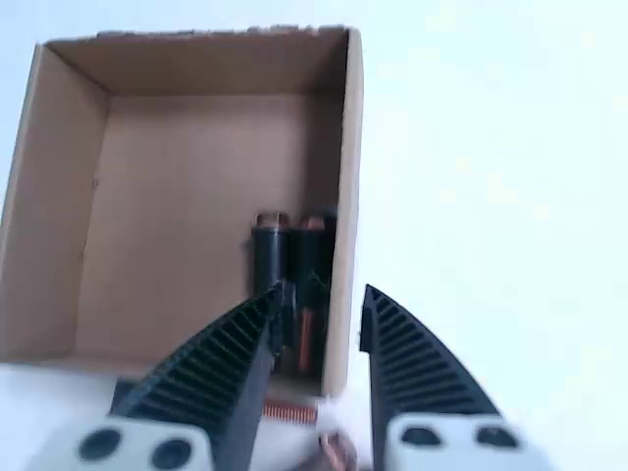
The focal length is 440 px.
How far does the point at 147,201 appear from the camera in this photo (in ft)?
0.786

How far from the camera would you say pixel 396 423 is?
78 mm

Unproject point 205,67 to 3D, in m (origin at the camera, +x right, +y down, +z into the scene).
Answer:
(-0.058, -0.084, 0.220)

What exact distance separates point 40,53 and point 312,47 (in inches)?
5.09

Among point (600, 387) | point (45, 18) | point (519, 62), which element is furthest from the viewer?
point (45, 18)

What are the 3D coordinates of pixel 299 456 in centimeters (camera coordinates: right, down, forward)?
(-1.1, 10.2, 20.5)

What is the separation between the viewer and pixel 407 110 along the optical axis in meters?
0.226

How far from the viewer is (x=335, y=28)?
0.184 meters

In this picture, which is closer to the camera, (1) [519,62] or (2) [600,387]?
(2) [600,387]

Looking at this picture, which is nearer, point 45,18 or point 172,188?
point 172,188

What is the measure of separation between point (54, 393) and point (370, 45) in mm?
247

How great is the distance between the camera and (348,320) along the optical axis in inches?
7.82

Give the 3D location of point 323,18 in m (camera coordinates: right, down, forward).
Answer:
(0.000, -0.119, 0.243)

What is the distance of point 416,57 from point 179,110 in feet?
0.431

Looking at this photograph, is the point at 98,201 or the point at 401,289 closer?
the point at 401,289

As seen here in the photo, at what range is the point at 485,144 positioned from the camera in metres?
0.216

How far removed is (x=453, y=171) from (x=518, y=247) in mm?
47

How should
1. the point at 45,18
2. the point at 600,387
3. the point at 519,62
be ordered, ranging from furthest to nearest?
the point at 45,18 → the point at 519,62 → the point at 600,387

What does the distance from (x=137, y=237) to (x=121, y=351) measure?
59 millimetres

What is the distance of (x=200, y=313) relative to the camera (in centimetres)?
22.3

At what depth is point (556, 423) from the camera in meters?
0.190

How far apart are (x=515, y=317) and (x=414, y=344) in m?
0.115

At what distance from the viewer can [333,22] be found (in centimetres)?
24.2
